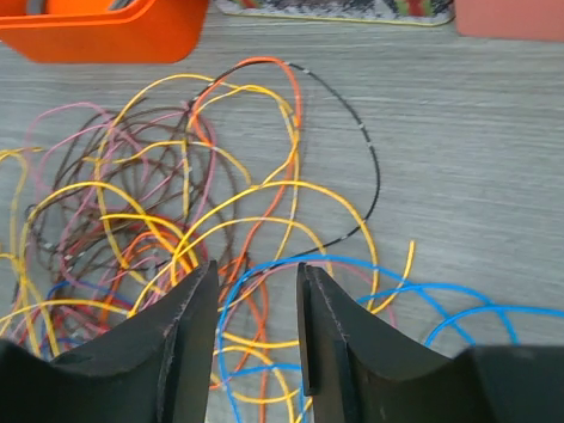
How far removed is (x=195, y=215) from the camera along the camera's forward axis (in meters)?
0.303

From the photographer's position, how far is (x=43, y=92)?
1.270 ft

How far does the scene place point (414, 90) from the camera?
27.3cm

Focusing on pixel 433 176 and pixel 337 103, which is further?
pixel 337 103

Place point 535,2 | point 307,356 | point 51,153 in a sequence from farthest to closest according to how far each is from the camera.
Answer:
point 51,153 > point 535,2 > point 307,356

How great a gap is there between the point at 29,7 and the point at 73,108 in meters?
0.112

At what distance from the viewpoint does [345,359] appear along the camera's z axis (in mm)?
75

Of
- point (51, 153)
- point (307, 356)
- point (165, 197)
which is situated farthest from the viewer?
point (51, 153)

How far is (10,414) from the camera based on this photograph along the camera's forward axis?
35 millimetres

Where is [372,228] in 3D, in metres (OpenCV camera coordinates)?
(0.050, 0.010, 0.262)

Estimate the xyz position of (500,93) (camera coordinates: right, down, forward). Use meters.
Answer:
(0.117, -0.063, 0.255)

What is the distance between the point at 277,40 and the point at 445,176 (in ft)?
0.475

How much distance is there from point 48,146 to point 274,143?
197mm

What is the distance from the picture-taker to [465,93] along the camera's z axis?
262 millimetres

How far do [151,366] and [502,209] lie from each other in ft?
0.717

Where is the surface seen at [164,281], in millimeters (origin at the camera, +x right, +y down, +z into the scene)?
(-73, 44, 288)

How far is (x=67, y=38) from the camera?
339 millimetres

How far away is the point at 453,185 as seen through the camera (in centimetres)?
25.2

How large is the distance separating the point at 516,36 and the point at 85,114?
301mm

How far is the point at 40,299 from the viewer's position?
33.2 centimetres

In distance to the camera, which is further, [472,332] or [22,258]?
[22,258]

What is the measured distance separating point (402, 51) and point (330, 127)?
2.39 inches

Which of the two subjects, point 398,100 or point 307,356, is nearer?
point 307,356
